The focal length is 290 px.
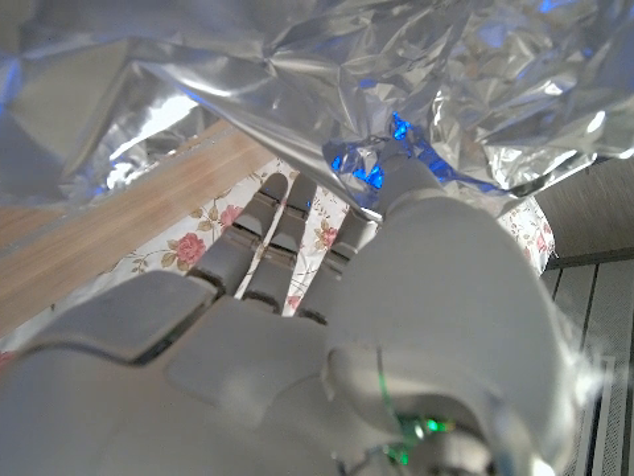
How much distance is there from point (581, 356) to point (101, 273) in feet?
6.638

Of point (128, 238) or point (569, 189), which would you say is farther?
point (569, 189)

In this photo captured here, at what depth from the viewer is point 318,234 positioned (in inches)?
25.24

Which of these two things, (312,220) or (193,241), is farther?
(312,220)

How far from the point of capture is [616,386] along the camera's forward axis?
123.4cm

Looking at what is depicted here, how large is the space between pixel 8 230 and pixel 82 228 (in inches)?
2.61

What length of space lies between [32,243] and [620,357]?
2057 mm

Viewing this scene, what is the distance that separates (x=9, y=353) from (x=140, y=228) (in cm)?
23.4

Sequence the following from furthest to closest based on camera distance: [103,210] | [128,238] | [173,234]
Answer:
[173,234]
[128,238]
[103,210]

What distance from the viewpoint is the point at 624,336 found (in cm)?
137.0

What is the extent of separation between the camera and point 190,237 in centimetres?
52.7

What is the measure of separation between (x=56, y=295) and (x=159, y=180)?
9.08 inches

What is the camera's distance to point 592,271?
1.766 metres

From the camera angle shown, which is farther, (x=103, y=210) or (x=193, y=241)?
(x=193, y=241)

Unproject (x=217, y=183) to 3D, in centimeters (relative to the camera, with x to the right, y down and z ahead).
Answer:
(-15.0, -7.7, 46.2)

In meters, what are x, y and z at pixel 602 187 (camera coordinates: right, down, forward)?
(1.632, -0.268, 1.587)

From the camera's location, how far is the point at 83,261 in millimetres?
339

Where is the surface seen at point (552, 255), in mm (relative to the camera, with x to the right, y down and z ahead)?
(1655, 115, 1959)

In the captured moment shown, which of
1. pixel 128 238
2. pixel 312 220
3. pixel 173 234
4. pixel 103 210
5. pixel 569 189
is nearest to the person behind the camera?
pixel 103 210

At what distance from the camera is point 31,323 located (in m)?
0.413

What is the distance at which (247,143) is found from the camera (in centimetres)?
38.0

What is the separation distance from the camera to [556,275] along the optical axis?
1.910 metres

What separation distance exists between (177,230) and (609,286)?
227.0 centimetres
